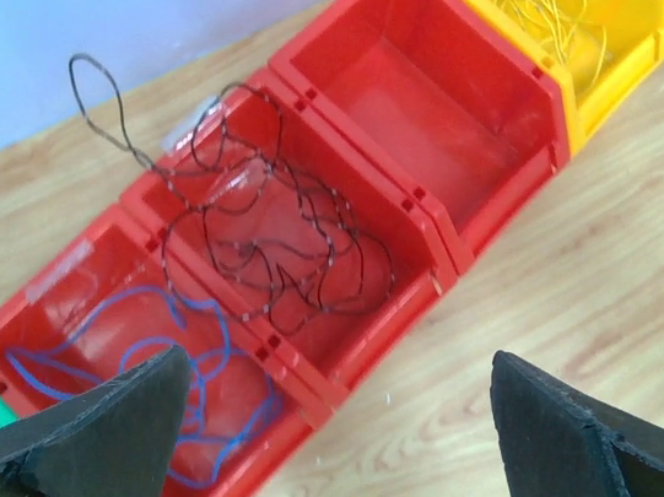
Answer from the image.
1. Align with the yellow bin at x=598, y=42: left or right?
I'd say right.
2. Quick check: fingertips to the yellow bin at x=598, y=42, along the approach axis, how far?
Still 34.1 centimetres.
